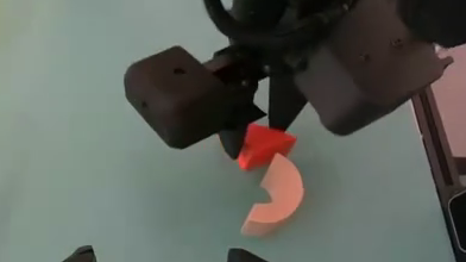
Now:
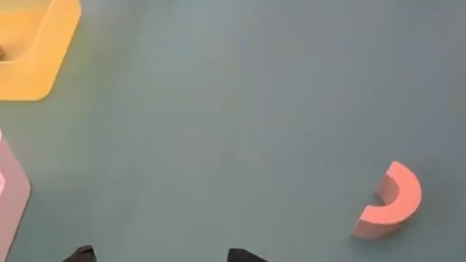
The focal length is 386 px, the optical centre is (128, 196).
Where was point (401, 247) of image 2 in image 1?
[283, 245]
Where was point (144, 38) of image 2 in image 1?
[39, 8]
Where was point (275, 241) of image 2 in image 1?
[162, 239]
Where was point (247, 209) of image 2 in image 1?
[136, 204]
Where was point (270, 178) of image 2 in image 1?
[162, 171]
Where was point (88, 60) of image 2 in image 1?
out of view
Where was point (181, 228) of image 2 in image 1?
[64, 225]
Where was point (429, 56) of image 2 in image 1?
hidden
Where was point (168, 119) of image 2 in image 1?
[59, 102]
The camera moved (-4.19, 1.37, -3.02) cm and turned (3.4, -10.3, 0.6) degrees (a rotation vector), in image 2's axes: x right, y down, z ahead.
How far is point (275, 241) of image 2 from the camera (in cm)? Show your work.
Match in image 1: (162, 239)
Lens distortion: small
With the camera's turn undone = (162, 239) rotated by (-3.4, 10.3, -0.6) degrees = (235, 264)
Shift in x = 235 - 275 = -40 px
Pixels from centre = 235 - 128 = 107 px
Depth = (focal length * move right - pixels from centre * move ahead) / shift = (386 * (-4.19) - 107 * (-3.02)) / (-40) = (-1617.34 - (-323.14)) / (-40) = -1294.2 / (-40) = 32.4 cm
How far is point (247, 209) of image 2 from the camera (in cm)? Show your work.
Match in image 1: (136, 204)
Lens distortion: small
With the camera's turn undone = (136, 204) rotated by (-3.4, 10.3, -0.6) degrees = (207, 227)
Shift in x = 207 - 247 = -40 px
Pixels from centre = 207 - 128 = 79 px
Depth = (focal length * move right - pixels from centre * move ahead) / shift = (386 * (-4.19) - 79 * (-3.02)) / (-40) = (-1617.34 - (-238.58)) / (-40) = -1378.76 / (-40) = 34.5 cm
